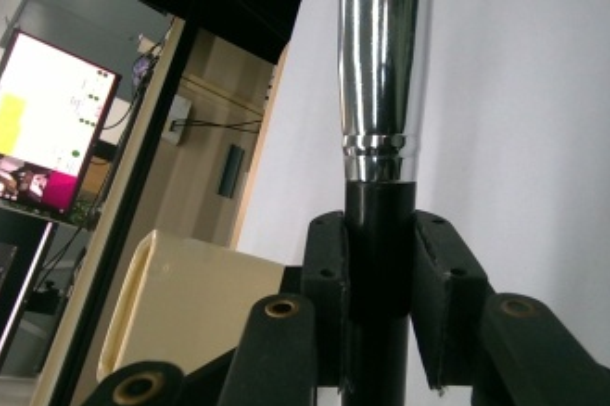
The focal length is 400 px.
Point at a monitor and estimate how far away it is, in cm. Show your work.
Location: (39, 125)
Endpoints: (9, 199), (69, 53)
Span in pixels = sqrt((69 - 9)^2 + (199 - 53)^2) = 158 px
True span: about 58.8 cm
Distance from the camera = focal length * true span / span in pixels = 400 * 58.8 / 158 = 148.9 cm
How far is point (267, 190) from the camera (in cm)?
41.5
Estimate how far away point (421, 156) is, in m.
0.224
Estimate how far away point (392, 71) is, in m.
0.078
